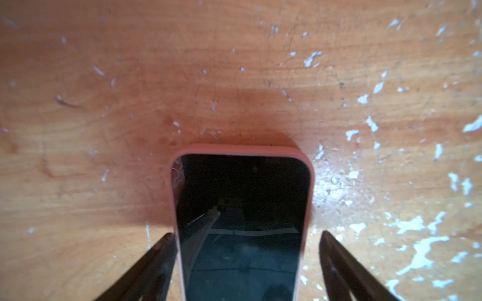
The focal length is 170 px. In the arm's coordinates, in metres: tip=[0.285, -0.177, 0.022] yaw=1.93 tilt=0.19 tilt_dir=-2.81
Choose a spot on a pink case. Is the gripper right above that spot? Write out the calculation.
Pink case: pixel (240, 150)
Where the gripper would land: (243, 241)
Gap right in the image ≈ -0.001 m
Gap up in the image ≈ 0.048 m
Image right, in the arm's axes = (cos(yaw), sin(yaw)) = (cos(1.93), sin(1.93)) = (-0.352, 0.936)
Image up, in the arm's axes = (-sin(yaw), cos(yaw)) = (-0.936, -0.352)
Move = gap right · image right + gap up · image up = -0.001 · (-0.352, 0.936) + 0.048 · (-0.936, -0.352) = (-0.045, -0.018) m
New position = tip + move = (0.285, -0.177) + (-0.045, -0.018) = (0.240, -0.195) m
Distance to move = √((-0.045)² + (-0.018)²) = 0.048 m
Lined up (within 0.02 m)? 0.048 ≥ 0.02, so no
